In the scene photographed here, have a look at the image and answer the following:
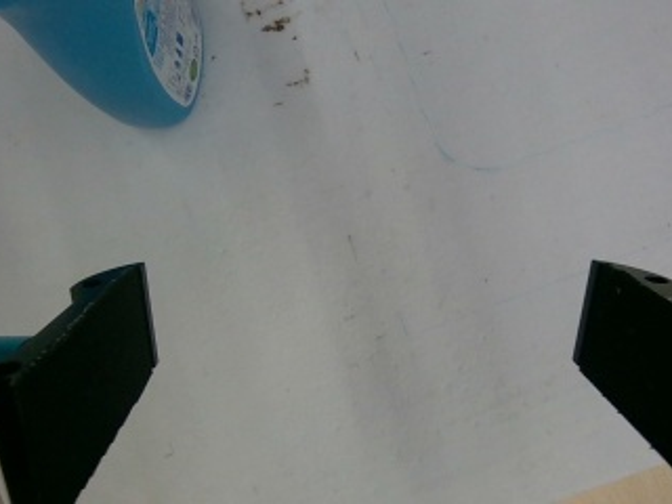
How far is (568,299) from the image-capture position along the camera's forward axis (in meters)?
0.267

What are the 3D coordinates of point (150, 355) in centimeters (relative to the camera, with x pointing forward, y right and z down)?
(10.2, -4.2, 2.4)

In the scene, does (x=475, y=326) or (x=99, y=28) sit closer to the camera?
(x=99, y=28)

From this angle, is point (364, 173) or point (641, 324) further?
point (364, 173)

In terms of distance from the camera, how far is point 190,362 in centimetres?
25.4

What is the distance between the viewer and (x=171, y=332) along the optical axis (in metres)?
0.253

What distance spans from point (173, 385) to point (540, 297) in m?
0.215

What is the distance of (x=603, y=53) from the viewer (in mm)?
264

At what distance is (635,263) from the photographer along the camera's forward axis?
269 millimetres

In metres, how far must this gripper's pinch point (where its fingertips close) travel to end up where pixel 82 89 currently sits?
0.147

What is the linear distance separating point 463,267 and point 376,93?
4.30 inches

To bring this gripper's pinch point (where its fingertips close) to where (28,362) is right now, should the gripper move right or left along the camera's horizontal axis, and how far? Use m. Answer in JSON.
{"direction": "left", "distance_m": 0.046}

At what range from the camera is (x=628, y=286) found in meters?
0.087

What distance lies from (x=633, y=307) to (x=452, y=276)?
0.176 m

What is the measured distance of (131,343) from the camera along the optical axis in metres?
0.090

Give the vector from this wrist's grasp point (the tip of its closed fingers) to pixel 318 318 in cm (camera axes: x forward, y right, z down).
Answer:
(14.5, -1.4, 3.1)

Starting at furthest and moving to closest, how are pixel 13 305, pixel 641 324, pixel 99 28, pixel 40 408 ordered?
pixel 13 305, pixel 99 28, pixel 641 324, pixel 40 408

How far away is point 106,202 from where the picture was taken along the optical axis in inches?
9.78

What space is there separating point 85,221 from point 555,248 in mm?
266

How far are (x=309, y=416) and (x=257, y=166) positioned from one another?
0.144 metres

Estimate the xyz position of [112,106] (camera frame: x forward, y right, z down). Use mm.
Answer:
(199, -101, -66)

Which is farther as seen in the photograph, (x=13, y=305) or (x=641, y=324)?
(x=13, y=305)

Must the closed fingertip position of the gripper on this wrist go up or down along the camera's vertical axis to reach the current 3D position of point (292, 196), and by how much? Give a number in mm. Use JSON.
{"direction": "up", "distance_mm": 37}

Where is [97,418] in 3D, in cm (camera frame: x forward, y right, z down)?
(7.6, -4.1, 2.9)

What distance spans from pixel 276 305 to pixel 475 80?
169mm

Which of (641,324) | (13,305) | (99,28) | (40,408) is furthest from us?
(13,305)

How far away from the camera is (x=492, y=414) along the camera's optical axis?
26.6cm
